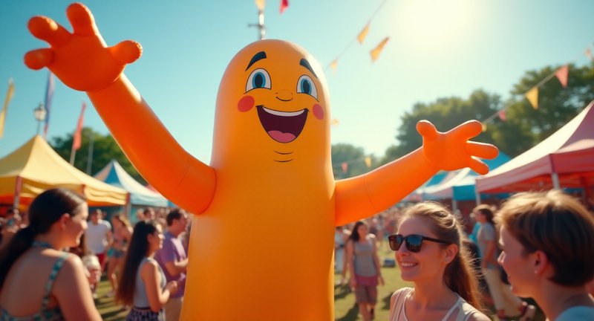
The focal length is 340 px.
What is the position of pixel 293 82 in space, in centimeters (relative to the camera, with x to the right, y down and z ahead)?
(-3, -60, 258)

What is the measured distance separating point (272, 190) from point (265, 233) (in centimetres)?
30

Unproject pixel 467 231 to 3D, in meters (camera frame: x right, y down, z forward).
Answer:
(6.51, 2.71, 12.94)

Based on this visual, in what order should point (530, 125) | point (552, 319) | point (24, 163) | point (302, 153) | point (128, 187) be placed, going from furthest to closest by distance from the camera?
point (530, 125)
point (128, 187)
point (24, 163)
point (302, 153)
point (552, 319)

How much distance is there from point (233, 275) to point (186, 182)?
2.27 feet

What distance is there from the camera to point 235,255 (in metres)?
2.22

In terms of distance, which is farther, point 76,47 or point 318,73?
point 318,73

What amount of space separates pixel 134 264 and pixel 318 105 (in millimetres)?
2214

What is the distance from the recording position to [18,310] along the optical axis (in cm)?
161

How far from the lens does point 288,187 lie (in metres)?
2.40

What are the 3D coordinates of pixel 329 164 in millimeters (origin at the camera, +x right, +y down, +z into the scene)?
(265, 34, 2781)

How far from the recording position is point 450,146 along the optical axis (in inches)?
96.8

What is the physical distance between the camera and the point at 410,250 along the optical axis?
6.18 feet

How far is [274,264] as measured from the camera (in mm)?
2213

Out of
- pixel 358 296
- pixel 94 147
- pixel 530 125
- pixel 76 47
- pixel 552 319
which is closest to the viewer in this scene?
pixel 552 319

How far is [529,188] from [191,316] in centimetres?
947

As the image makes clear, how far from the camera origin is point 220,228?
7.57ft

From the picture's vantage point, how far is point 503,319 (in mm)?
5355

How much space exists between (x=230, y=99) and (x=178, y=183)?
77 centimetres

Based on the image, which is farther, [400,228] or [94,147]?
[94,147]

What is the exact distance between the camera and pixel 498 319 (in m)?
5.45

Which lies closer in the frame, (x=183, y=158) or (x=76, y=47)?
(x=76, y=47)

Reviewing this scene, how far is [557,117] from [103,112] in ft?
108
